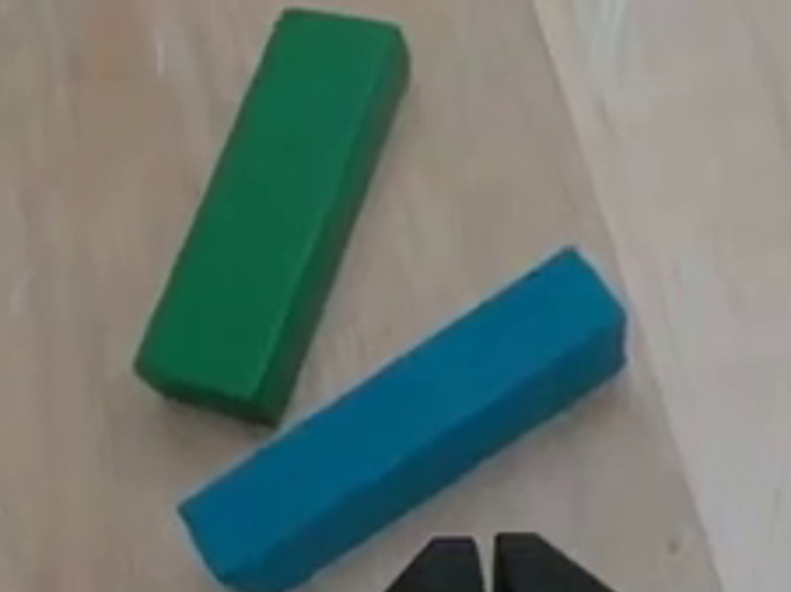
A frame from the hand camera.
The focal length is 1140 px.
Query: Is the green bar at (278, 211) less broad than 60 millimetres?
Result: Yes.
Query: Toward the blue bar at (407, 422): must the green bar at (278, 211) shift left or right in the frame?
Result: Right.
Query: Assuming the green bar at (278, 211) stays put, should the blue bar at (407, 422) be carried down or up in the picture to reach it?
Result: Up.
